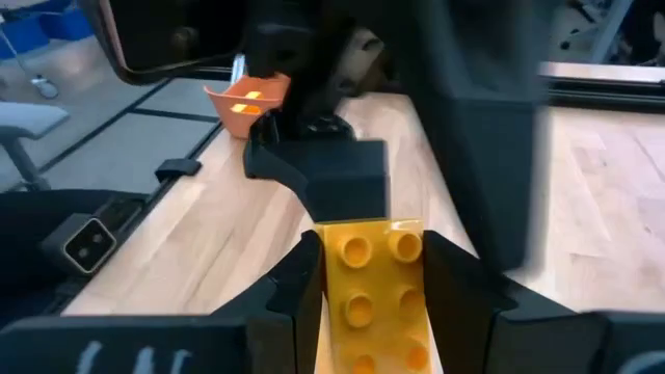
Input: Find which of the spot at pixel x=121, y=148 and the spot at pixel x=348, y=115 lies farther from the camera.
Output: spot at pixel x=121, y=148
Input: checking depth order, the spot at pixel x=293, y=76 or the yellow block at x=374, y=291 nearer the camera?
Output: yellow block at x=374, y=291
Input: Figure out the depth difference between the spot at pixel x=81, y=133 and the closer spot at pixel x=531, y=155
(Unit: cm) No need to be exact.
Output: 216
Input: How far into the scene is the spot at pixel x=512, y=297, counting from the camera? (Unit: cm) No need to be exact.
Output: 6
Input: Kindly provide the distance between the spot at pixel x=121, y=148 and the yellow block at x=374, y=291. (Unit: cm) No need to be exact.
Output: 244
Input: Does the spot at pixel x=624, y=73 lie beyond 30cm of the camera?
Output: Yes.
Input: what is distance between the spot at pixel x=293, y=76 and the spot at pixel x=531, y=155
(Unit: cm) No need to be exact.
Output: 9
